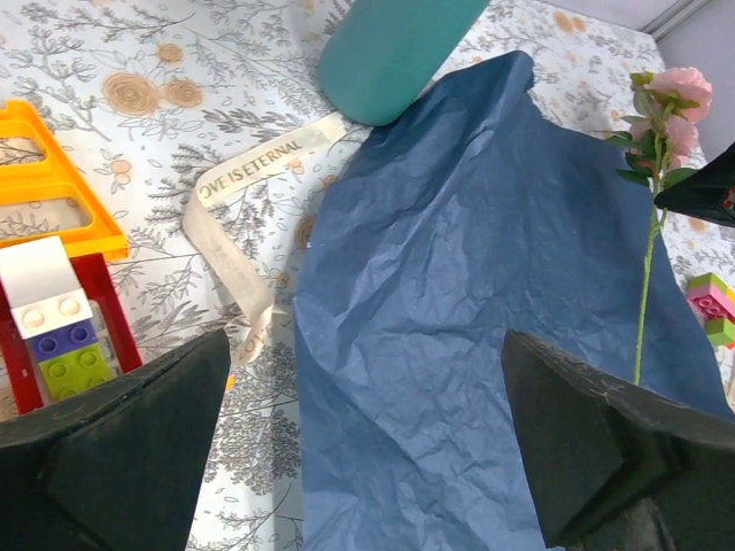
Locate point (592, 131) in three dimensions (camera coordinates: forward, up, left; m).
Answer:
(0.672, 0.197, -0.308)

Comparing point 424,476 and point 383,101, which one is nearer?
point 424,476

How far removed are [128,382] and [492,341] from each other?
401mm

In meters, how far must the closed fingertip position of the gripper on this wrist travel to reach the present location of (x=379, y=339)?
0.261

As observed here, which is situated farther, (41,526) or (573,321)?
(573,321)

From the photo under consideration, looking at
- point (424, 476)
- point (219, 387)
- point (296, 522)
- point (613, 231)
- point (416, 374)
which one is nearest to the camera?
point (219, 387)

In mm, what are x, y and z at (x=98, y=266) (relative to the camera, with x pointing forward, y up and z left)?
(313, 5, 171)

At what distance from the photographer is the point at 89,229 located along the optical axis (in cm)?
31.2

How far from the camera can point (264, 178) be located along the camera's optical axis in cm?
41.5

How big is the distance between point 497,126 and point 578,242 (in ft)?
0.724

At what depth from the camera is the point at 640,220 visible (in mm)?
649

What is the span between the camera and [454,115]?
1.428ft

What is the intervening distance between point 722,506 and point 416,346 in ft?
1.210

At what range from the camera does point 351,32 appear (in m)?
0.419

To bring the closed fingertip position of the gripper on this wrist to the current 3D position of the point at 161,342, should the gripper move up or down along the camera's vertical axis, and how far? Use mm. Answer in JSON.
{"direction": "down", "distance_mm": 25}

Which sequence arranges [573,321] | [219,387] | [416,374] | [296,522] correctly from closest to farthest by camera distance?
[219,387] < [296,522] < [416,374] < [573,321]

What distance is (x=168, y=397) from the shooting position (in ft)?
0.343

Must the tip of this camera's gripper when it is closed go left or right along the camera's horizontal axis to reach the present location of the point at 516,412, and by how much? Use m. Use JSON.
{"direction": "right", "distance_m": 0.041}

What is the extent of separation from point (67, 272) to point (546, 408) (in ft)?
0.837

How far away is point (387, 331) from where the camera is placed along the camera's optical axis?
0.413m

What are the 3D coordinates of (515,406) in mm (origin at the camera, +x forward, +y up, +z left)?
(135, -36, -41)

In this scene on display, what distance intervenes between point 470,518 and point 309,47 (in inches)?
17.81

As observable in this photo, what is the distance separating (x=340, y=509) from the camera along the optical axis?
12.66 inches

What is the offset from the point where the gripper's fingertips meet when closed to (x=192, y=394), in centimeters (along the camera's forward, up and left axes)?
(-3.1, -0.8, 4.2)

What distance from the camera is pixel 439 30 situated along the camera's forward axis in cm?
38.5

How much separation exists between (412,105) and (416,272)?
0.165 metres

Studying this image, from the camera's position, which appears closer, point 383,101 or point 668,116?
point 383,101
